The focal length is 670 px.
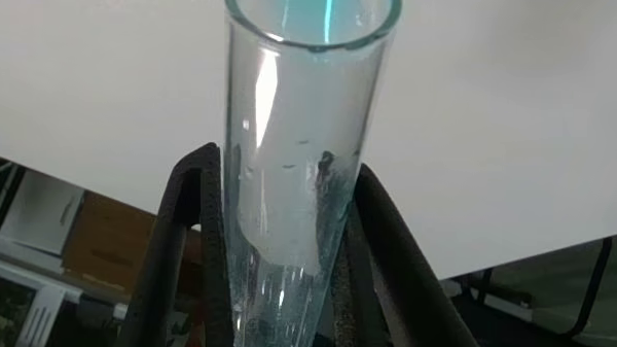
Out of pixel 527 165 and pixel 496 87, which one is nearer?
pixel 496 87

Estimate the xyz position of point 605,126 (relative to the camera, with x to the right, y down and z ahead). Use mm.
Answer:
(99, -16, 241)

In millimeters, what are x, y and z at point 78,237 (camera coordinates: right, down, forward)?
(-865, 239, 2400)

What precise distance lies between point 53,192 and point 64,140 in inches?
97.69

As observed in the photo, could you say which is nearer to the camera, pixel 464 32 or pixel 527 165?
pixel 464 32

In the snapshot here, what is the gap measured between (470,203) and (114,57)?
0.175m

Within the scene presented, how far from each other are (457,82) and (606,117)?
1.95 inches

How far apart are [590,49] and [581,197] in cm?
9.9

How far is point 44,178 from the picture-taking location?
2.692 metres

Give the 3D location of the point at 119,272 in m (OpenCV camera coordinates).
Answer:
(-0.704, 0.367, 2.391)

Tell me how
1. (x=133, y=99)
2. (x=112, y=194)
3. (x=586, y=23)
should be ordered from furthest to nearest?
(x=112, y=194), (x=133, y=99), (x=586, y=23)

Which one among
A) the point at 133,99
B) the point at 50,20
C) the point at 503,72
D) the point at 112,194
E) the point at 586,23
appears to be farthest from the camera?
the point at 112,194

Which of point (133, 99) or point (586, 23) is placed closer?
point (586, 23)

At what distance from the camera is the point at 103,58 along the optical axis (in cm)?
27.7

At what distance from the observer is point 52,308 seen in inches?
109.29

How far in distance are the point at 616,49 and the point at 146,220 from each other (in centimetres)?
243.7

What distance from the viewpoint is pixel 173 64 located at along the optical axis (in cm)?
26.9

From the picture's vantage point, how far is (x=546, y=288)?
91.83 inches

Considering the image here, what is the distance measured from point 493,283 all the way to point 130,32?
2.202 meters

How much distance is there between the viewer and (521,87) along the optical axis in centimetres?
23.1

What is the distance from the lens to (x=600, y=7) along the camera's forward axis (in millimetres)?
191

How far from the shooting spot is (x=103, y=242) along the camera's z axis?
7.938 feet

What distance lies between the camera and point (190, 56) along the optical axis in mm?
261
